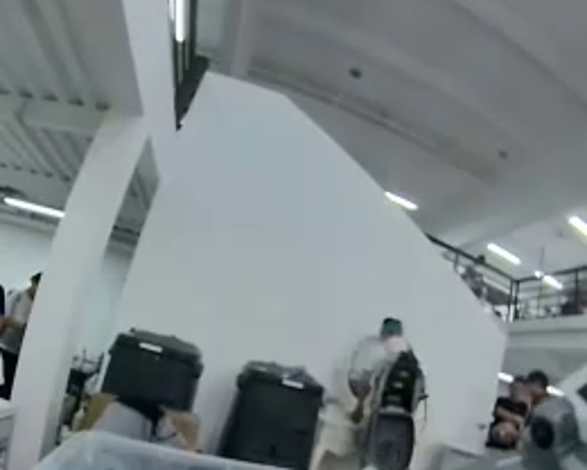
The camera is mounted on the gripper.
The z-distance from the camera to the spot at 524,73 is 191.7 in.
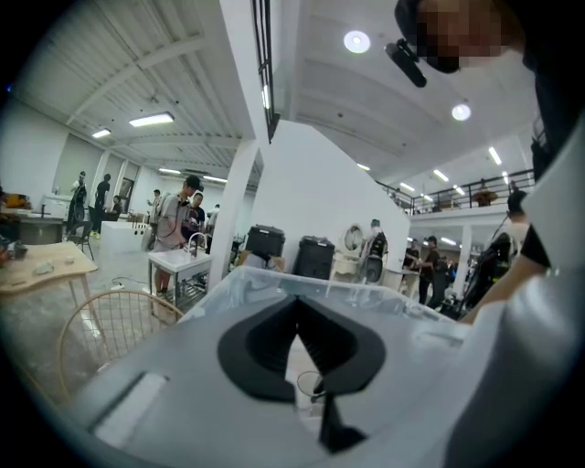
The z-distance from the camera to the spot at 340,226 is 115.7 in.
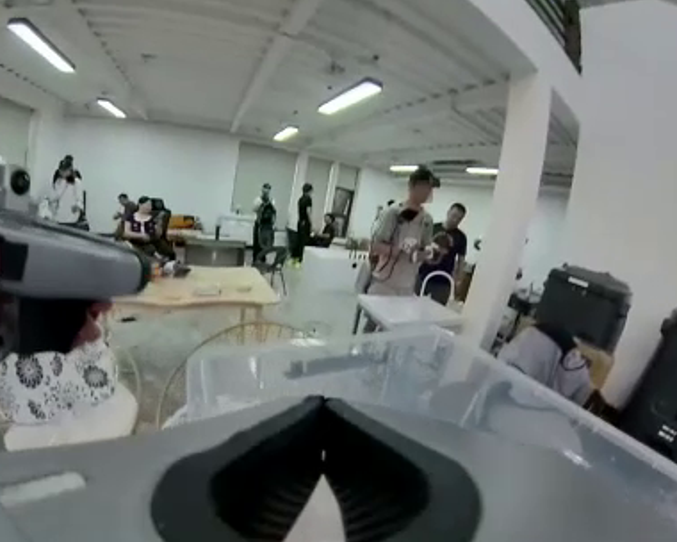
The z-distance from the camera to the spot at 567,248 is 78.8 in.
